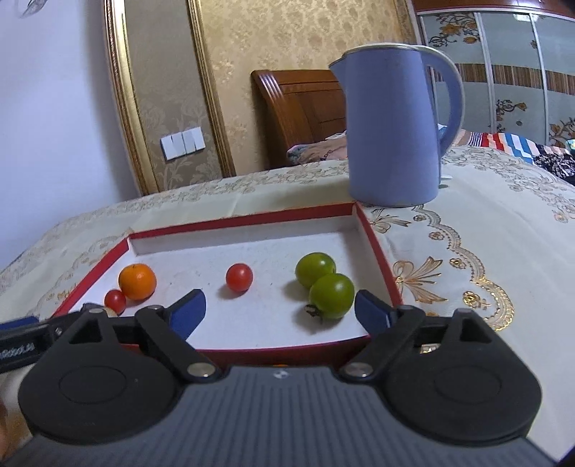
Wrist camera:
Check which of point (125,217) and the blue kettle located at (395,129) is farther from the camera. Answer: point (125,217)
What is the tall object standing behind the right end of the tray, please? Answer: A blue pitcher or kettle.
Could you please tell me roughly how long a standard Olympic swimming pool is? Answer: A standard Olympic swimming pool is 50 metres long.
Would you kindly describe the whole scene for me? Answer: A table with a white, gold-patterned covering holds a shallow container with several small round fruits or vegetables in it. A tall blue vessel with a handle stands behind it, and a wooden chair back and patterned curtains or panels are in the background. Black gripper parts are visible in the foreground.
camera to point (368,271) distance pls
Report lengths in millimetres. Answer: 235
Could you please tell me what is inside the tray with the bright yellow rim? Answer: The rim is red; it holds fruits or vegetables.
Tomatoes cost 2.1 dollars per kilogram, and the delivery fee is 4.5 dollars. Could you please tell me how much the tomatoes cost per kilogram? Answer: The tomatoes cost 2.1 dollars per kilogram.
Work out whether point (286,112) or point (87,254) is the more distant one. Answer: point (286,112)
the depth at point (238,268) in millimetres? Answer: 242
